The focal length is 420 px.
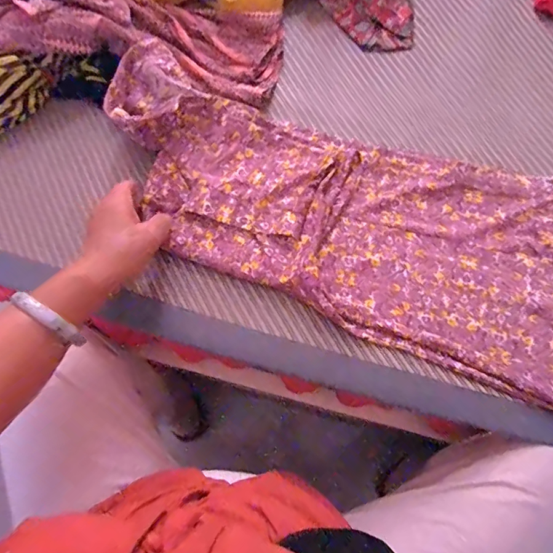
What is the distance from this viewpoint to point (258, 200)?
520mm

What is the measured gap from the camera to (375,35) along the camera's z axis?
0.604 m

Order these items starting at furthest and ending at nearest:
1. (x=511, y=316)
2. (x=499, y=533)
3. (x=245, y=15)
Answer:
(x=245, y=15)
(x=511, y=316)
(x=499, y=533)

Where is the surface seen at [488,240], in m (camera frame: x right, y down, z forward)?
(0.259, -0.043, 0.509)

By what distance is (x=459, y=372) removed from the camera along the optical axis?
0.458 meters

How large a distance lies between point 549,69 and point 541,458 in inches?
20.43

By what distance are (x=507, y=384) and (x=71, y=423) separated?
0.489 meters

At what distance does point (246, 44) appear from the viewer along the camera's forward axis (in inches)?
23.24

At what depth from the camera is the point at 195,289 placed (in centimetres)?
49.7

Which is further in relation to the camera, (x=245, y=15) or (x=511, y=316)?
(x=245, y=15)

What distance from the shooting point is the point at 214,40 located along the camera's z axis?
0.600 meters

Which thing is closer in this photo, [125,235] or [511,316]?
[125,235]

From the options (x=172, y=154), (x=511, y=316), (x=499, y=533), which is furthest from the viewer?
(x=172, y=154)

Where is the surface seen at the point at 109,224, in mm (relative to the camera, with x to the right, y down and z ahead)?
(-167, -51, 439)

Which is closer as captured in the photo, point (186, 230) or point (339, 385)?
point (186, 230)

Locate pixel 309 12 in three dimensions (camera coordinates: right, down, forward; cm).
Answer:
(4.7, -36.3, 61.1)

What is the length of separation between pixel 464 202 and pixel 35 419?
55.1 centimetres

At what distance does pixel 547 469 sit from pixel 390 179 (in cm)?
36.5

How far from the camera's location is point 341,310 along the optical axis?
0.470m

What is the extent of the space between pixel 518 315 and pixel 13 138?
2.186ft

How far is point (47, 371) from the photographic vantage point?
15.00 inches

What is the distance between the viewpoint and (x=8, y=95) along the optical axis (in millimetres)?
543

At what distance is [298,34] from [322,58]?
4.6 cm
